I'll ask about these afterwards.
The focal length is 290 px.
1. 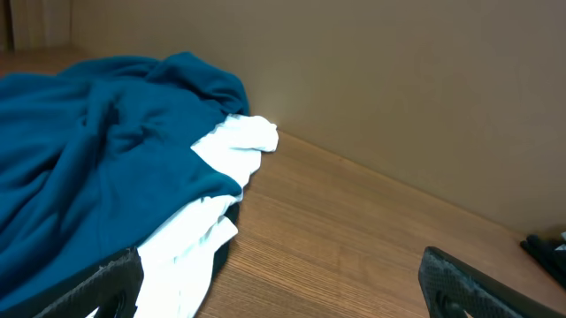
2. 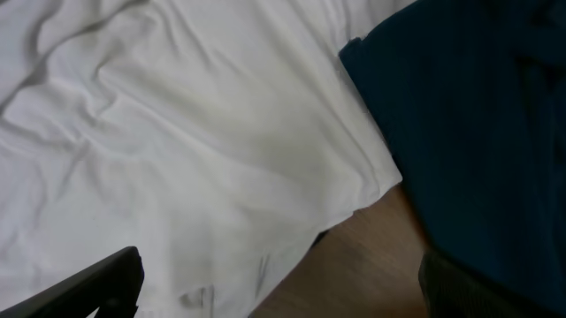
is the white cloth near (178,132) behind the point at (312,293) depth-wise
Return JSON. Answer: {"result": false}
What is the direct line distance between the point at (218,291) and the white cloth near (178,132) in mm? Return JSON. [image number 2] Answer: {"result_mm": 118}
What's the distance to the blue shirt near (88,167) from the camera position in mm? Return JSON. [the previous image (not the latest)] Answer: {"result_mm": 280}
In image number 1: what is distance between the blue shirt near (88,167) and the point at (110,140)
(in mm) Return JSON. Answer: {"result_mm": 51}
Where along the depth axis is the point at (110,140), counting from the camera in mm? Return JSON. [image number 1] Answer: {"result_mm": 322}
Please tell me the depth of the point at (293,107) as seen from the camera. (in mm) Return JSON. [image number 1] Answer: {"result_mm": 596}
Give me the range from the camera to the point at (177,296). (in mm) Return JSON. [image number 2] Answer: {"result_mm": 204}
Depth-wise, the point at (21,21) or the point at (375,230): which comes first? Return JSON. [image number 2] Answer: {"result": "point at (21,21)"}
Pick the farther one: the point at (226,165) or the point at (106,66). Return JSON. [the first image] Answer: {"result": "point at (106,66)"}
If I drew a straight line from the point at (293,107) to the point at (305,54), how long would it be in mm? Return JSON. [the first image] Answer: {"result_mm": 108}
